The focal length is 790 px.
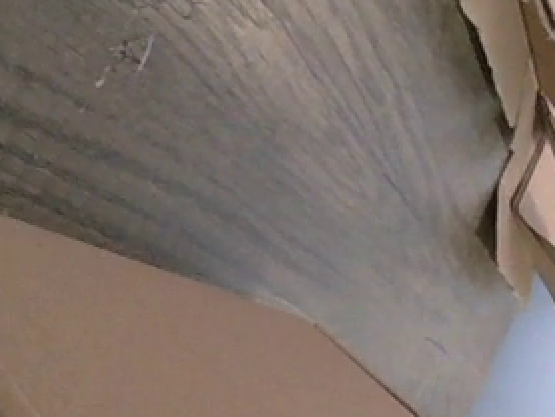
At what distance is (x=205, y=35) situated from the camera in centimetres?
24.9

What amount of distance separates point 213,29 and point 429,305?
32.6 centimetres

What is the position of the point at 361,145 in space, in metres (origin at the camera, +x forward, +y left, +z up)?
(0.364, -0.038, 0.028)

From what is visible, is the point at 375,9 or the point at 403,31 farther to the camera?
the point at 403,31

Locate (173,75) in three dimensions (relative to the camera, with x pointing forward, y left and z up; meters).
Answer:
(0.243, 0.032, 0.040)

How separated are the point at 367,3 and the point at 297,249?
0.105 meters

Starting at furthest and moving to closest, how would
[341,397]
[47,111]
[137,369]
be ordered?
[341,397], [47,111], [137,369]

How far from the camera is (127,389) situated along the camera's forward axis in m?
0.138

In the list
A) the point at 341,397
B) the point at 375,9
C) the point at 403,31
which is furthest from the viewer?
the point at 403,31

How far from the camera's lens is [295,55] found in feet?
0.968

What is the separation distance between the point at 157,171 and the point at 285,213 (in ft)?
0.285

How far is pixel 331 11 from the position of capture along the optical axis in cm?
30.4

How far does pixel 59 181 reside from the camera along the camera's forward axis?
217mm

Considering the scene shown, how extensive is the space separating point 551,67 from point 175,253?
0.277 metres

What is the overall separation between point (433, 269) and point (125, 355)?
1.253ft

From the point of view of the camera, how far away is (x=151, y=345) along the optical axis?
0.552ft

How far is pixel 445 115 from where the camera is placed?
0.435 meters

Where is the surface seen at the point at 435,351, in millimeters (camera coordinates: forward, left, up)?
(583, -118, -107)

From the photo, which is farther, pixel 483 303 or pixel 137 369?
pixel 483 303

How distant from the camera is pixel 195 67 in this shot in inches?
9.84

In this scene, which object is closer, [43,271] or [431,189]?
[43,271]

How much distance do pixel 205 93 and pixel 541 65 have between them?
0.934 feet

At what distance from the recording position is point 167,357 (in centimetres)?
16.7
